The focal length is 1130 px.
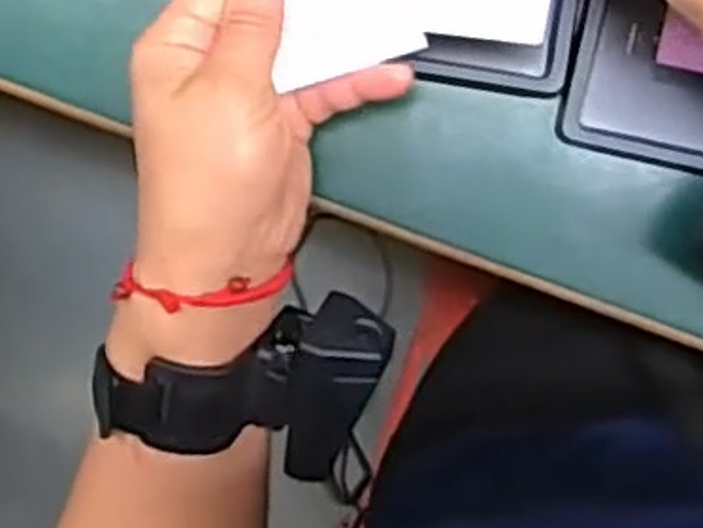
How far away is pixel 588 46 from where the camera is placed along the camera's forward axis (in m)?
0.425

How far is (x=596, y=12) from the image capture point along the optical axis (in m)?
0.420

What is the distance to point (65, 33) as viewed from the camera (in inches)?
17.80

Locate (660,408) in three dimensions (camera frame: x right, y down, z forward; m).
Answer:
(0.139, 0.064, 0.529)

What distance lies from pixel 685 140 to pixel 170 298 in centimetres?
20.2

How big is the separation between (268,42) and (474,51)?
92 mm

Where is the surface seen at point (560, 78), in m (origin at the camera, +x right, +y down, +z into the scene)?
(0.079, -0.071, 0.425)

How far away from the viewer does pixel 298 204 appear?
39.8 cm

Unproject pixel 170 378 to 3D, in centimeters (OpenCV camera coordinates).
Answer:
(-6.3, 3.9, 39.3)

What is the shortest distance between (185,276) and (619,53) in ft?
0.613

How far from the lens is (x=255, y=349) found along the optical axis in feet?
1.335

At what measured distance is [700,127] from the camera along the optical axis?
43.0 centimetres

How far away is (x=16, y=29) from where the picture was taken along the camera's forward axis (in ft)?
1.483

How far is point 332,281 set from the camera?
834 millimetres

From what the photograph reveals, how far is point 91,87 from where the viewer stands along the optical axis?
0.454 metres
